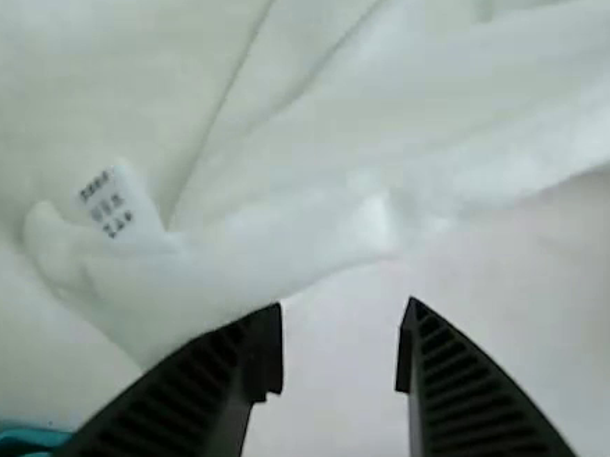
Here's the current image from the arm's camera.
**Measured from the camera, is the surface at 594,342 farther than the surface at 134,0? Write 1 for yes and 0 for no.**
1

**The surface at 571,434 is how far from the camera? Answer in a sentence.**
The depth is 9.1 inches.

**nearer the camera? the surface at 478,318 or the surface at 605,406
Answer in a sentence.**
It's the surface at 478,318.

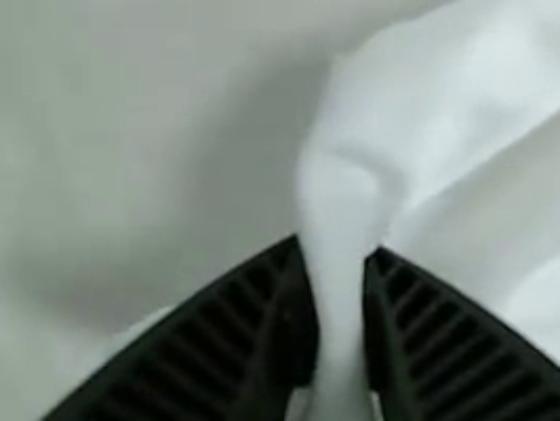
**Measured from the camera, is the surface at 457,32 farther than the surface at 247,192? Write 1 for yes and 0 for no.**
0

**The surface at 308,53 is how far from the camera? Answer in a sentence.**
The depth is 5.4 inches.

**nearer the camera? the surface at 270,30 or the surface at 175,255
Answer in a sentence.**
It's the surface at 270,30.

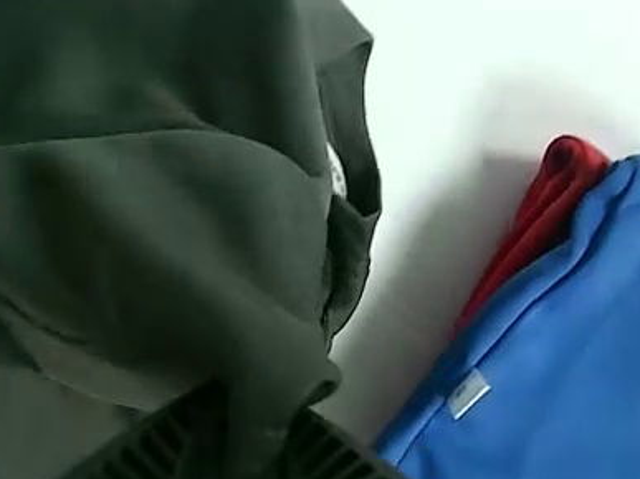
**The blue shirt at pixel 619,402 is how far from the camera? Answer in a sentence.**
The depth is 9.3 inches.

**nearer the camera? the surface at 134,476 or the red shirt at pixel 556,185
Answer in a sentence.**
It's the surface at 134,476.

